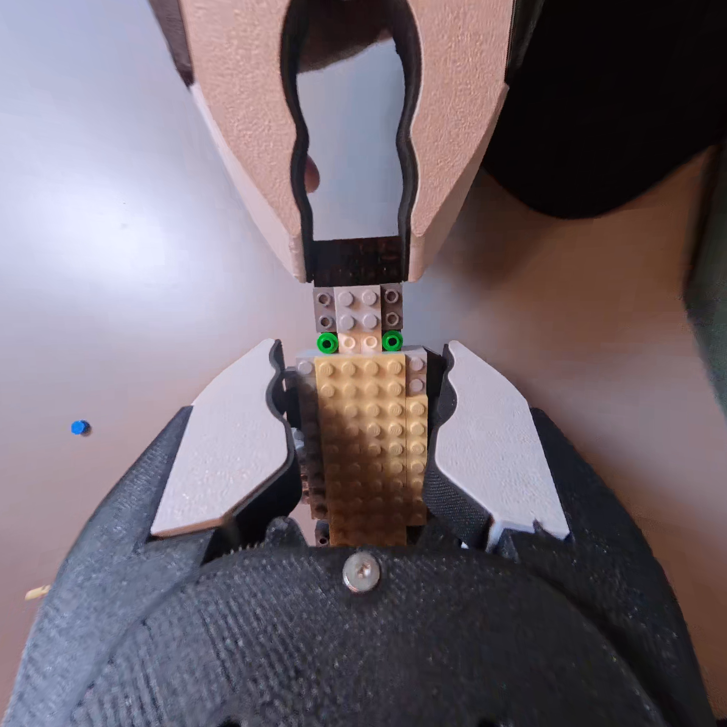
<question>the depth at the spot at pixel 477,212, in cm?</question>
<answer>17</answer>
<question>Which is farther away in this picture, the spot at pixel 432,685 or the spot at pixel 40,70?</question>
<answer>spot at pixel 40,70</answer>
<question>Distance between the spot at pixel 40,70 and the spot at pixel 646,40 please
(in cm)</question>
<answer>34</answer>
